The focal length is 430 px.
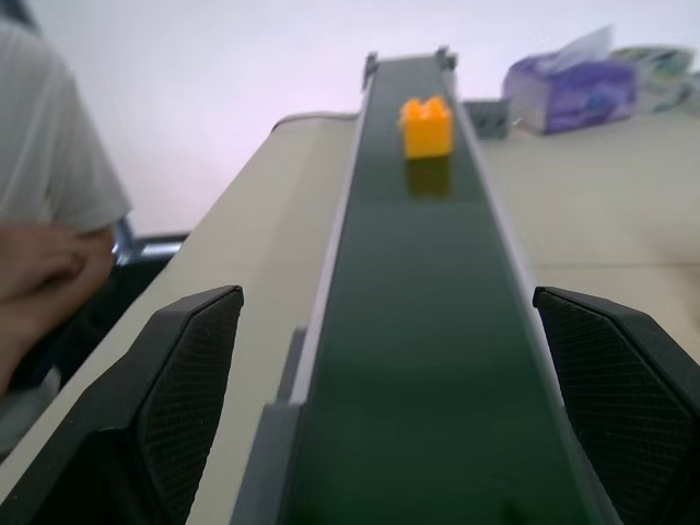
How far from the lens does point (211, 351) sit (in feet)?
0.275

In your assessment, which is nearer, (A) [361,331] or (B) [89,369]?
(A) [361,331]

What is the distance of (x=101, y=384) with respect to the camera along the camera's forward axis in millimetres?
62

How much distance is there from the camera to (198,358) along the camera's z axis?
0.249 ft

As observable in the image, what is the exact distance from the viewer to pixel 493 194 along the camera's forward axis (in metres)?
0.250

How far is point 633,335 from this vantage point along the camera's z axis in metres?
0.071

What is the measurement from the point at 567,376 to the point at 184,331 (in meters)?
0.077

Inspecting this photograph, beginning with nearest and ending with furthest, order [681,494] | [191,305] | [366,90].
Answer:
[681,494], [191,305], [366,90]

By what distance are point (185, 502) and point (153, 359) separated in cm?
2.5

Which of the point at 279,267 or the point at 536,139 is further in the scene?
the point at 536,139

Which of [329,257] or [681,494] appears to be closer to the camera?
[681,494]

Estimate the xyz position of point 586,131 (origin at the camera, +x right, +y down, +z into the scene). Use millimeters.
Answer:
(274, -154, 496)

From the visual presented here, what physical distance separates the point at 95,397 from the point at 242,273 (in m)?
0.289

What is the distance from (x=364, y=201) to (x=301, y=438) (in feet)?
0.510

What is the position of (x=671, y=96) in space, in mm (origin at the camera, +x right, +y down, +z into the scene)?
(386, -202, 513)

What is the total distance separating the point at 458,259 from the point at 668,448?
13.8cm

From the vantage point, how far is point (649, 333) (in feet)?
0.235

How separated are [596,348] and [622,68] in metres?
0.554

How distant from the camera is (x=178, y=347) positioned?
0.069m

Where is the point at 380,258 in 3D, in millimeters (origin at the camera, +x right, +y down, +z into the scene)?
(14, -3, 202)

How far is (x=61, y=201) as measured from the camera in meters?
0.625

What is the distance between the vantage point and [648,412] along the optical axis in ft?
0.214

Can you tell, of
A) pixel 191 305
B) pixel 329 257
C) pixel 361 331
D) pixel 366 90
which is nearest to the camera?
pixel 191 305
